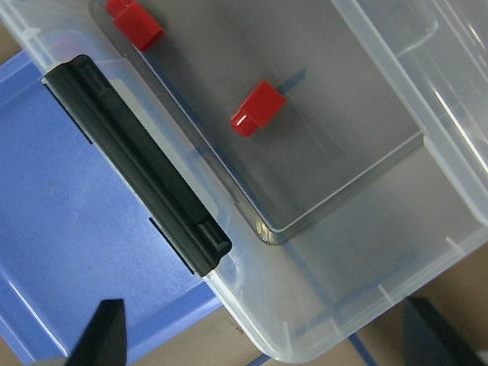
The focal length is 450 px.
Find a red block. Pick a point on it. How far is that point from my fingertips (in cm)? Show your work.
Where the fingertips would meet: pixel (266, 302), depth ≈ 16.0 cm
Red block: pixel (138, 25), depth ≈ 43.8 cm
Ahead = object depth - fingertip depth = 43.8 - 16.0 = 27.8 cm
Right of the fingertips ≈ -10.3 cm
Down from the fingertips ≈ -16.6 cm
Distance = √(ahead² + right² + down²) = √(27.8² + (-10.3)² + (-16.6)²) = 34.0 cm
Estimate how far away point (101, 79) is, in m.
0.32
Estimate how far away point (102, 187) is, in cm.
49.3
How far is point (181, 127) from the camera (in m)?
0.48
